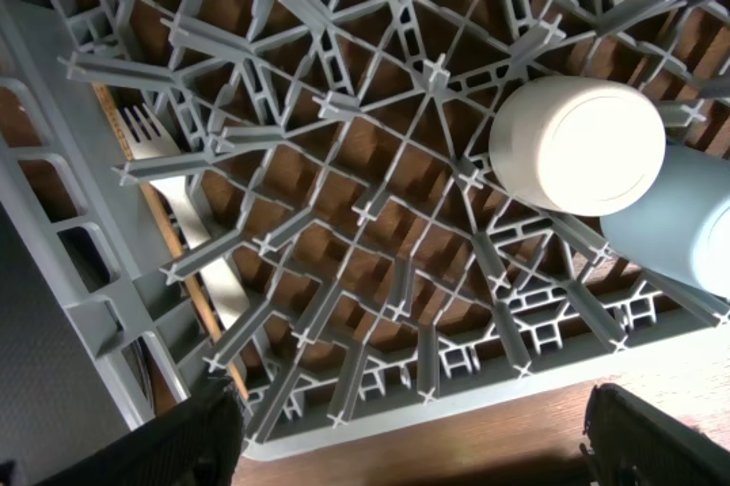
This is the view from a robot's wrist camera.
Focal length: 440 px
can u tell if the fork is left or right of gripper Left.
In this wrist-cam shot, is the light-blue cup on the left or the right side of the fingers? Right.
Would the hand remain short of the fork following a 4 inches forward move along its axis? Yep.
